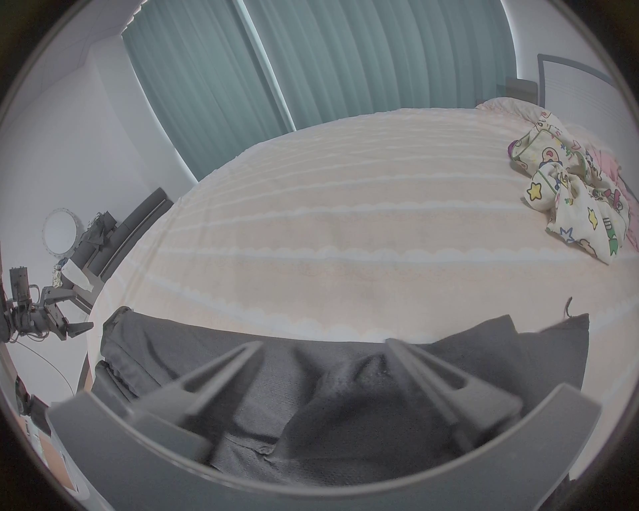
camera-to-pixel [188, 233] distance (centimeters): 34.7
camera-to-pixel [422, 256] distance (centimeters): 13.8
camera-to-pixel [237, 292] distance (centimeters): 17.6
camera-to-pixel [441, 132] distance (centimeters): 33.6
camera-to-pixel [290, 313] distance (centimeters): 14.2
